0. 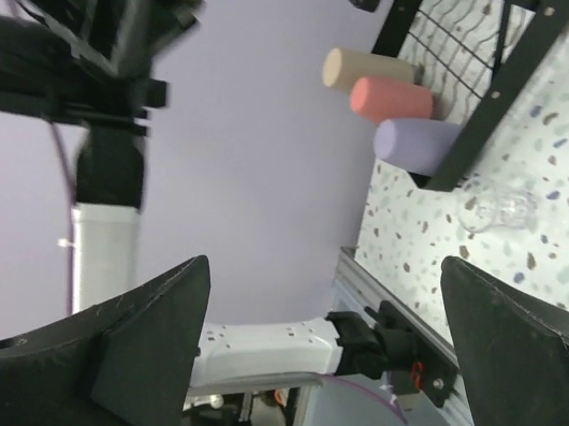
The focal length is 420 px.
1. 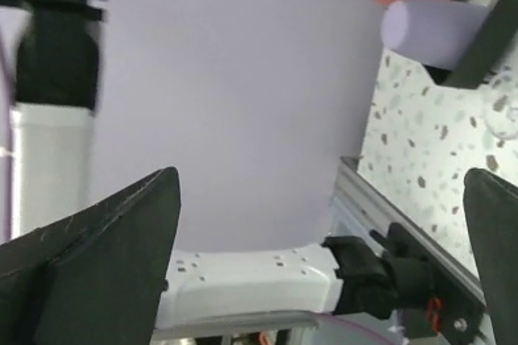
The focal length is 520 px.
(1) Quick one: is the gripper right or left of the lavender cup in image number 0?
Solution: left
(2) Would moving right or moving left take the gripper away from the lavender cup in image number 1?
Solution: left
